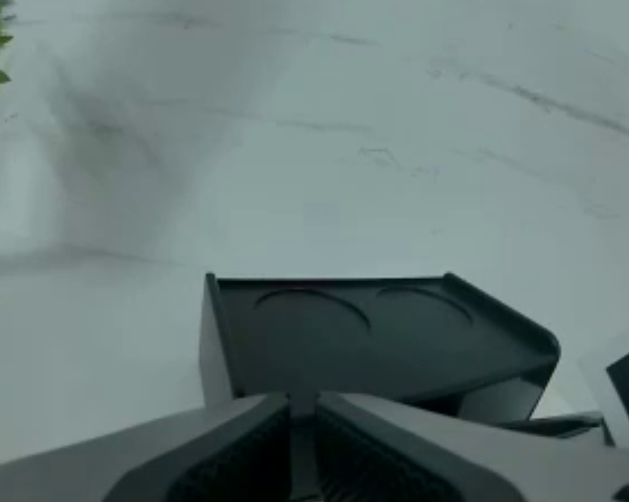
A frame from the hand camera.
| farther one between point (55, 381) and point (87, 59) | point (87, 59) |
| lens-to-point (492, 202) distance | 17 inches |
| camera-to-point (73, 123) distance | 14 inches |
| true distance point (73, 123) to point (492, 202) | 22 inches |
